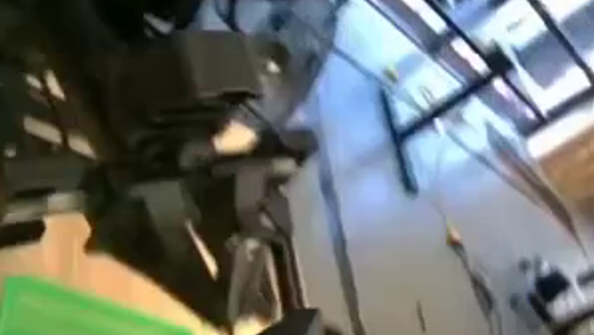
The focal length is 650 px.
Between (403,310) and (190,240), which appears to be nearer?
(190,240)

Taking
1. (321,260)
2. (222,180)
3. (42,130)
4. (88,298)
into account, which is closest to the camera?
(222,180)

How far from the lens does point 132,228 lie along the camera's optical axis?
324mm

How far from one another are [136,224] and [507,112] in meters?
4.688

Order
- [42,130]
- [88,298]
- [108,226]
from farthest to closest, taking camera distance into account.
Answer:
[42,130] > [88,298] > [108,226]

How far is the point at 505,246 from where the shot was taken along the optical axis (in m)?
3.769

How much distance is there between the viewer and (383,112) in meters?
3.547

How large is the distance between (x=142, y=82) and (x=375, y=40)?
3777mm

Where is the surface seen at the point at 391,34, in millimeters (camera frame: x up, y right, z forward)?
(851, 621, 4216)

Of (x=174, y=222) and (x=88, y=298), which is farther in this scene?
(x=88, y=298)

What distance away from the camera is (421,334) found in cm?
259.7

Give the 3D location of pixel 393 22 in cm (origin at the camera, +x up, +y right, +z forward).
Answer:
(92.8, 63.4, 421.8)

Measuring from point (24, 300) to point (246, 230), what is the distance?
0.216m

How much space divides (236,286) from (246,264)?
0.016m

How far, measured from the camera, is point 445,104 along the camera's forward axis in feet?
10.919

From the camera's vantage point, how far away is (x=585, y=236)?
4.512 m

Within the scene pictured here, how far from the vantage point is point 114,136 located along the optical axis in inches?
13.13

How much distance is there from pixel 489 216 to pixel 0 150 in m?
3.581

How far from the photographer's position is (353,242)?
261.6cm

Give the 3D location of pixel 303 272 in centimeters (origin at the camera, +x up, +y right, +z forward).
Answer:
(-37.0, 3.2, 230.9)

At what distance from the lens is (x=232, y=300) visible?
0.321 metres

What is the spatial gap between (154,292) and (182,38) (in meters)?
0.354
